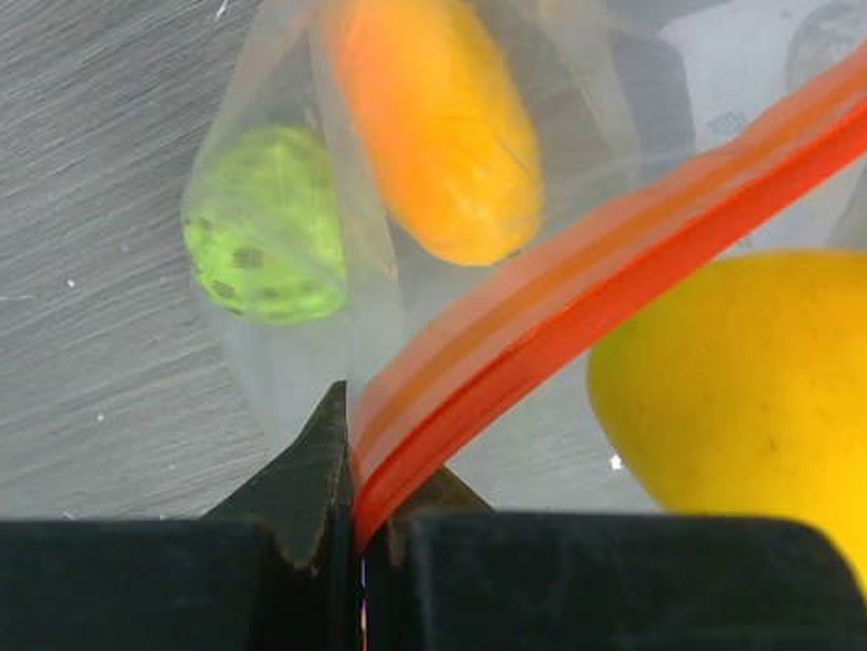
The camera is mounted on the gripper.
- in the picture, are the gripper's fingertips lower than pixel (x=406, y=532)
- No.
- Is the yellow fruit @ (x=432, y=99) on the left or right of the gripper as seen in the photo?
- Right.
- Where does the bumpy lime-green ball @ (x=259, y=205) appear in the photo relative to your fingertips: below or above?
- Above.
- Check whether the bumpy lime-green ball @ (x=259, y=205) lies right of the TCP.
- No.
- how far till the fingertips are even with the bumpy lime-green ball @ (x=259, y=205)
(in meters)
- 0.14 m.
